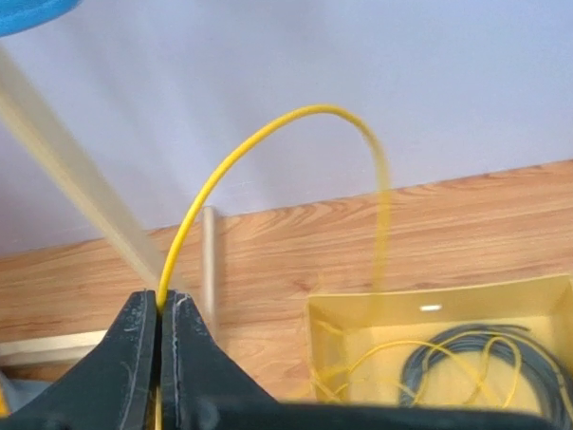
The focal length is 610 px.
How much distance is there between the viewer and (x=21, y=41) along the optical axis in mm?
419

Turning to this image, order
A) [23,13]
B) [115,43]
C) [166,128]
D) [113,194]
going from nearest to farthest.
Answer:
1. [23,13]
2. [113,194]
3. [115,43]
4. [166,128]

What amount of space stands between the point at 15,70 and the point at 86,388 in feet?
0.775

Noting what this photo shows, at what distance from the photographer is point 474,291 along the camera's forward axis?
18.74 inches

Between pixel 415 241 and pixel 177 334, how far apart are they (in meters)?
0.486

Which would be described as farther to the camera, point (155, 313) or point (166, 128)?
point (166, 128)

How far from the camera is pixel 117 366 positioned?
3.55 inches

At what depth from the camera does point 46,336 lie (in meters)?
0.596

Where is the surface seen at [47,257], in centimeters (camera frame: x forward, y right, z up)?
(64.7, -26.5, -4.7)

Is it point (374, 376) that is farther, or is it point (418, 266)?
point (418, 266)

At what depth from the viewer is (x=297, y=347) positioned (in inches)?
21.35

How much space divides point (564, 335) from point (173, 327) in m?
0.449

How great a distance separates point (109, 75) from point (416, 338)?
1.060 ft

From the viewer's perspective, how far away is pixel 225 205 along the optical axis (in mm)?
612

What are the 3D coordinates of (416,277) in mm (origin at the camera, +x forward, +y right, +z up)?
(556, 108, -54)

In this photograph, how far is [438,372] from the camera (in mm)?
508

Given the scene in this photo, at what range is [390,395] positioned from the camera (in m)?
0.506

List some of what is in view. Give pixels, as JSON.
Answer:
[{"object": "yellow cable", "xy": [270, 127]}]
